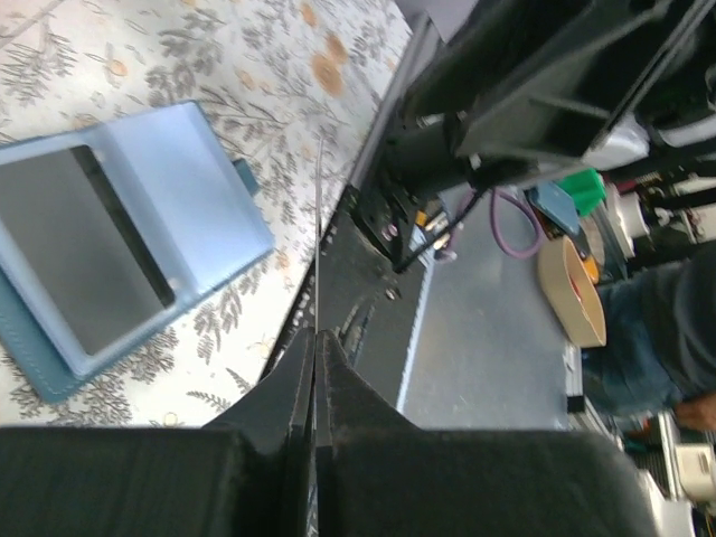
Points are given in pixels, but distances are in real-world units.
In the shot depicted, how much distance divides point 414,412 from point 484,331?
0.183 m

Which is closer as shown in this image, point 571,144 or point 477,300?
point 571,144

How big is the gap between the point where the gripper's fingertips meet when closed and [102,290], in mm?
115

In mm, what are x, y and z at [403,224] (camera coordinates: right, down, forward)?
(39, -39, 433)

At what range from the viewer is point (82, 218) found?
20.5cm

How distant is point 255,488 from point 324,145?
0.367 meters

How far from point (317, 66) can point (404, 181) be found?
0.125 m

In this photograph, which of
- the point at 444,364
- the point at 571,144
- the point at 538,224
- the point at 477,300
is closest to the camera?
the point at 571,144

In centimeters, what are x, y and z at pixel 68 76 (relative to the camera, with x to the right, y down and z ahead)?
(-14.3, -9.5, 22.7)

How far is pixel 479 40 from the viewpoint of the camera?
19.0cm

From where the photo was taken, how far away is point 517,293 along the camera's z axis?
0.661 metres

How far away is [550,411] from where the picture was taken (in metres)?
0.658

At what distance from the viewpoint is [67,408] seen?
0.626ft

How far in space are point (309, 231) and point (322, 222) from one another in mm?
20

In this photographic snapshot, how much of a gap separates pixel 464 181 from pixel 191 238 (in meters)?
0.263

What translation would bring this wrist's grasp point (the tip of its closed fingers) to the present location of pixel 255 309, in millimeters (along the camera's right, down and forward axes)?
(-49, 4, 140)

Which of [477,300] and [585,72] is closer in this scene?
[585,72]

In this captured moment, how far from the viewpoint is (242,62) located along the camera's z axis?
1.093 ft

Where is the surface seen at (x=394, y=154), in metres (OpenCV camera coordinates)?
(0.032, -0.103, 0.440)

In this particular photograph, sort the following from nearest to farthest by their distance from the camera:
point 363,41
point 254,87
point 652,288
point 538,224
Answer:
1. point 254,87
2. point 363,41
3. point 538,224
4. point 652,288

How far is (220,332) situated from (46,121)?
5.30 inches

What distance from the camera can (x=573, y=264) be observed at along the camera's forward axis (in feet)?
2.588

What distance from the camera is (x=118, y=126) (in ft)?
0.743

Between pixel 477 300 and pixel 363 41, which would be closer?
pixel 363 41

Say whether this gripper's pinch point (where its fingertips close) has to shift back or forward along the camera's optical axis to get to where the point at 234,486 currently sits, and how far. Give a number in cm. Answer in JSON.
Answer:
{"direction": "back", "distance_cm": 11.4}

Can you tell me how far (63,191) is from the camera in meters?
0.201

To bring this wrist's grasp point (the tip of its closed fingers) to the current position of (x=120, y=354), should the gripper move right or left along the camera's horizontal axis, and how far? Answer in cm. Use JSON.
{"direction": "left", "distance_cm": 9.4}
